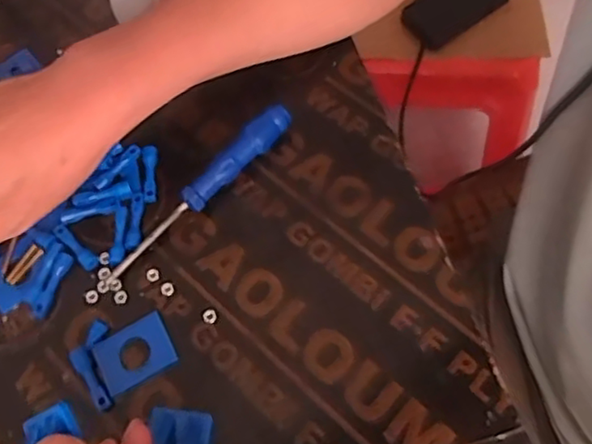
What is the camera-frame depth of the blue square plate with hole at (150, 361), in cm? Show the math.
Opposite edges: (99, 374), (169, 335)
Real size parallel to the image plane ≈ 4.6 cm
Size in the image = √((169 - 99)² + (374 - 335)²) = 80 px
Focal length ≈ 620 px
Depth = focal length × real size / size in the image = 620 × 4.6 / 80 = 35.6 cm
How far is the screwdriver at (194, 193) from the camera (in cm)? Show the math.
Opposite edges: (286, 108), (109, 286)
Real size parallel to the image plane ≈ 15.8 cm
Size in the image = √((286 - 109)² + (286 - 108)²) = 251 px
Depth = focal length × real size / size in the image = 620 × 15.8 / 251 = 39.0 cm
